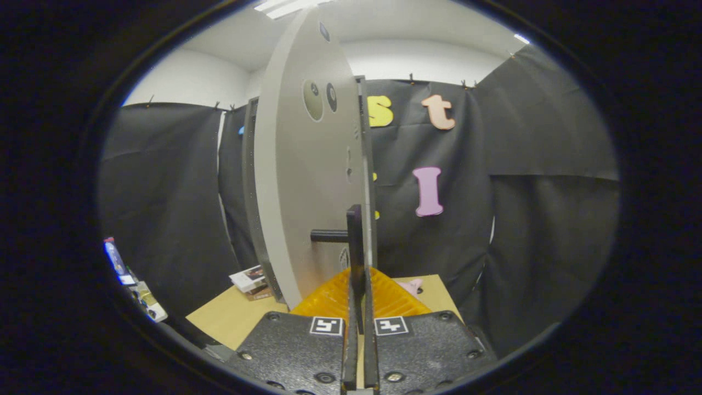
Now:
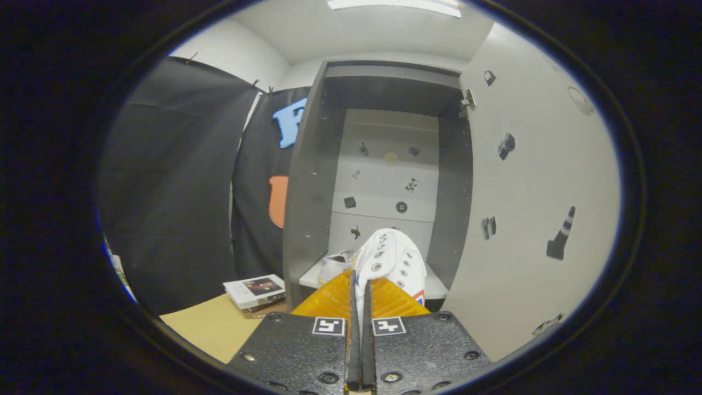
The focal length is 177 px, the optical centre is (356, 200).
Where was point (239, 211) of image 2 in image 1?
[231, 216]
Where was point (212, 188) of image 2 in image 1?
[205, 203]
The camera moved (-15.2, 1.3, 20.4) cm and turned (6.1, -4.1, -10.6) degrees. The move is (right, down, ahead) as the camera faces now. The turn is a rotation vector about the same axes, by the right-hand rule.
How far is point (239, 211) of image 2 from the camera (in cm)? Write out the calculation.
Match in image 1: (231, 216)
Lens distortion: too large to triangulate
Depth by eye ≈ 83.5 cm
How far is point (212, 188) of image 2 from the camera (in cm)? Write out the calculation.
Match in image 1: (205, 203)
Lens distortion: too large to triangulate
Depth by eye ≈ 72.0 cm
